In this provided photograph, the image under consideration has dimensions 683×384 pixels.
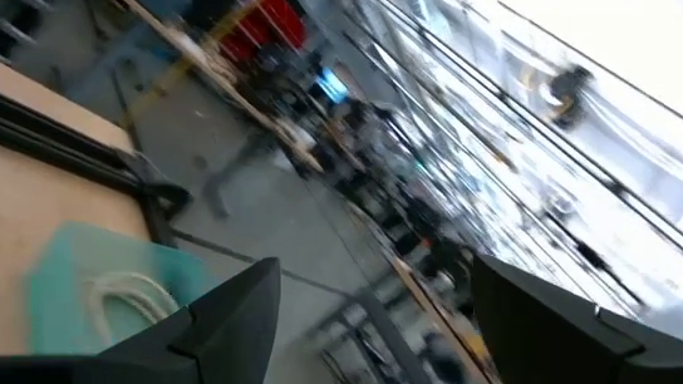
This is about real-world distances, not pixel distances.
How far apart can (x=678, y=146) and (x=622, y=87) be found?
602mm

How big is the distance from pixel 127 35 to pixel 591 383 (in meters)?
2.667

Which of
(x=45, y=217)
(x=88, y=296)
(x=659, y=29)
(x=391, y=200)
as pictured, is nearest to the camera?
(x=88, y=296)

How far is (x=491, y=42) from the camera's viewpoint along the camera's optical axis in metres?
4.173

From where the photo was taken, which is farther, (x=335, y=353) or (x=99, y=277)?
(x=335, y=353)

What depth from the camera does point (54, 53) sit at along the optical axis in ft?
8.205

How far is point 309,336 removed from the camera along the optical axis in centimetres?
282.1

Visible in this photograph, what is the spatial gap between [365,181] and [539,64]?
2.339 m

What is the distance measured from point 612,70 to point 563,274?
2.014m

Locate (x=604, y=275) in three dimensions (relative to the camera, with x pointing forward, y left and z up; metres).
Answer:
(3.602, -2.351, -0.748)

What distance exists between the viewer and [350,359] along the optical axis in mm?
2952

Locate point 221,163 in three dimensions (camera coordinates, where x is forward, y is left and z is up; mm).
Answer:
(3102, 924, 216)

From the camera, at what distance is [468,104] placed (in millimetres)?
4929

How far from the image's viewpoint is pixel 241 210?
133.10 inches

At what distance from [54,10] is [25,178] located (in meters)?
1.751

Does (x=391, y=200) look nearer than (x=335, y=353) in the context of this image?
No

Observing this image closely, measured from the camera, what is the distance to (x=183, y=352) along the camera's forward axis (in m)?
0.058

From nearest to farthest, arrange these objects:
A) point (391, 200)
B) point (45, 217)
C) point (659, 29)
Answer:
point (45, 217) < point (659, 29) < point (391, 200)

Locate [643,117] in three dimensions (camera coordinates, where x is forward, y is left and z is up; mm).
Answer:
(3208, -2380, 587)

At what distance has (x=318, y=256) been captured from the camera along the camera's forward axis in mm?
4197

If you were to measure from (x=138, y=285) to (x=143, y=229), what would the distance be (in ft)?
0.473

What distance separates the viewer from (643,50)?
288.7 centimetres

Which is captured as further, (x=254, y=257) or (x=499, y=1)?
(x=499, y=1)
